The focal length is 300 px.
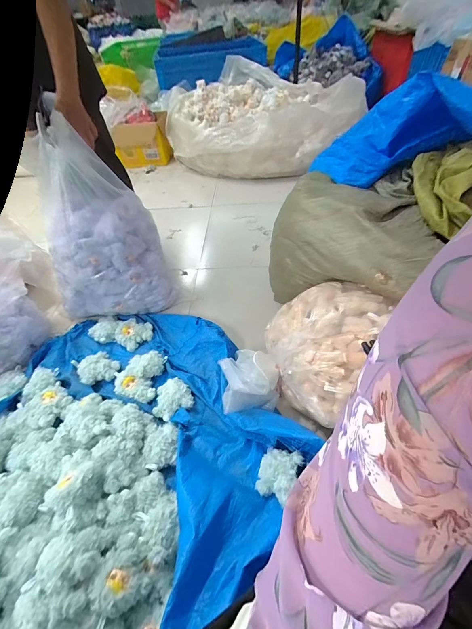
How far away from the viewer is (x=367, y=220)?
75.7 cm

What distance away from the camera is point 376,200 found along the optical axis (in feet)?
2.637

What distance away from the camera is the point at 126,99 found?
1.934 metres

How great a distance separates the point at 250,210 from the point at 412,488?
5.218 ft

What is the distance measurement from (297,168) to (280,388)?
143.4 cm

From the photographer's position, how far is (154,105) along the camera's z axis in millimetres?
2209

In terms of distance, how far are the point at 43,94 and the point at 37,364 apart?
2.684ft

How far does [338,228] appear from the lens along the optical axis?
0.792m

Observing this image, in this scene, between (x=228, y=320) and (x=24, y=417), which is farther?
(x=228, y=320)

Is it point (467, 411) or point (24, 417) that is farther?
point (24, 417)

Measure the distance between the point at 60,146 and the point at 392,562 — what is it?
1023 millimetres

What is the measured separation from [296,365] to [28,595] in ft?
2.302

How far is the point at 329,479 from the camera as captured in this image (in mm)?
198

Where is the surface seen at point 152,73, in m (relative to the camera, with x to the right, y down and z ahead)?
(-0.612, -1.781, 2.179)

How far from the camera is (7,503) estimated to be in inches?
26.01

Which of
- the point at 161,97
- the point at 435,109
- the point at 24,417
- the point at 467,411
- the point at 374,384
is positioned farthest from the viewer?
the point at 161,97

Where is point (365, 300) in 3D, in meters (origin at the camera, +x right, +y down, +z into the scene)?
(0.325, -0.034, 0.743)

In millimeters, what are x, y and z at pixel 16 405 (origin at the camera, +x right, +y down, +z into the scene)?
(-694, 287, 933)

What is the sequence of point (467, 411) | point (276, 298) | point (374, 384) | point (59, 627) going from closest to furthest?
1. point (467, 411)
2. point (374, 384)
3. point (59, 627)
4. point (276, 298)

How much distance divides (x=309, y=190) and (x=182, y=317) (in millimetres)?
624

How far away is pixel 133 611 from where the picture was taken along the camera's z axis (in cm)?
60.1

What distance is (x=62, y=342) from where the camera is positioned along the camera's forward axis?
109.7cm

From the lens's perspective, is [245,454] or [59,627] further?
[245,454]
